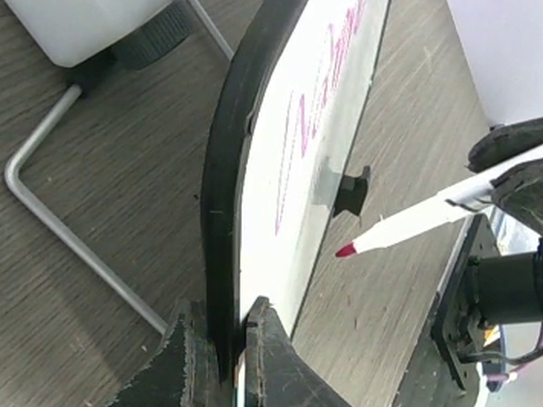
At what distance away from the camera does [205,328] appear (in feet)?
0.399

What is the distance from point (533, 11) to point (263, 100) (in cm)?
70.7

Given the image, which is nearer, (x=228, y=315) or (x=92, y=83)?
(x=228, y=315)

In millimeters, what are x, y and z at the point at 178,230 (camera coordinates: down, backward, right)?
(12, -274, -43)

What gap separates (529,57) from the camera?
29.07 inches

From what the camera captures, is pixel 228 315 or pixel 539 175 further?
pixel 539 175

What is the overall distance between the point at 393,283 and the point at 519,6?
0.434 meters

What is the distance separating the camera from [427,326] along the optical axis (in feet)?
1.590

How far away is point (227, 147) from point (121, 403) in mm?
43

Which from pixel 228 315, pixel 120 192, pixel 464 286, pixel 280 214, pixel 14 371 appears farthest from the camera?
pixel 464 286

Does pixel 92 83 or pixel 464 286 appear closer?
pixel 92 83

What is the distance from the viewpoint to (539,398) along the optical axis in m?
0.700

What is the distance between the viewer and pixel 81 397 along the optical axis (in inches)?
8.43

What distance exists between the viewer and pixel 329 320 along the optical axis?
366 millimetres

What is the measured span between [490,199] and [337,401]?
0.365 ft

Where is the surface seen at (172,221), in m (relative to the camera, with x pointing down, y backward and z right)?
(0.008, -0.272, -0.045)

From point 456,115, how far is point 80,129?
1.646ft

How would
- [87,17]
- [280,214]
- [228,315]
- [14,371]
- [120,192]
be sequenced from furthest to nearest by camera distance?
[120,192], [87,17], [14,371], [280,214], [228,315]

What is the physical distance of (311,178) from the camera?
0.661ft

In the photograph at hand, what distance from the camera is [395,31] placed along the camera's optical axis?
0.560 meters

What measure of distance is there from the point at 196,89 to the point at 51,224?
11.7 cm

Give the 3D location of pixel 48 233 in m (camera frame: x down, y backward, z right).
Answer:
(0.011, -0.218, -0.083)

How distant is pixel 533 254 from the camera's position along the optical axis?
1.753 ft
